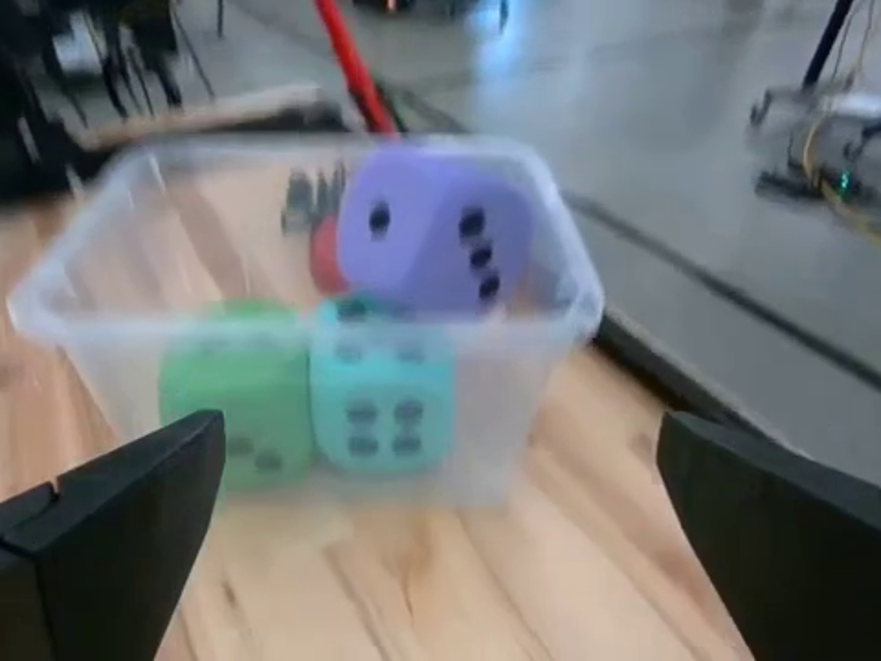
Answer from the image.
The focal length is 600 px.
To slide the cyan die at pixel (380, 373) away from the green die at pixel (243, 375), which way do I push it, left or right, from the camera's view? Right.
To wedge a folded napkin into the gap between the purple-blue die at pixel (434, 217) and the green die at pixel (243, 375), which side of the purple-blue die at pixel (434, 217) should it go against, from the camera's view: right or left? Left.
